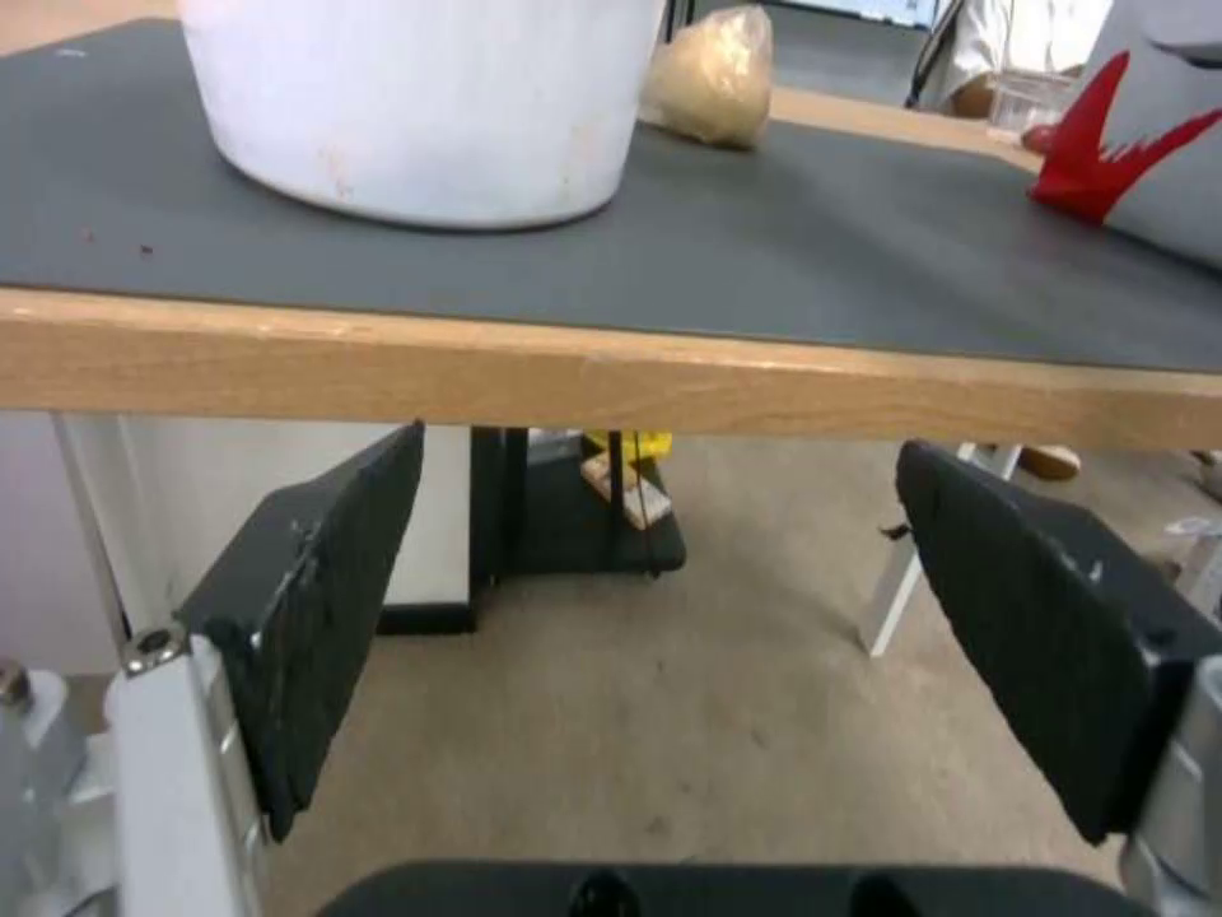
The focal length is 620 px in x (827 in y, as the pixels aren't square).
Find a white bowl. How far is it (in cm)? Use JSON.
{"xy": [420, 101], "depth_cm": 22.3}
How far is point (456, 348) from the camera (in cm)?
20.8
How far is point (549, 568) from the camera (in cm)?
123.8
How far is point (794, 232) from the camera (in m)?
0.340
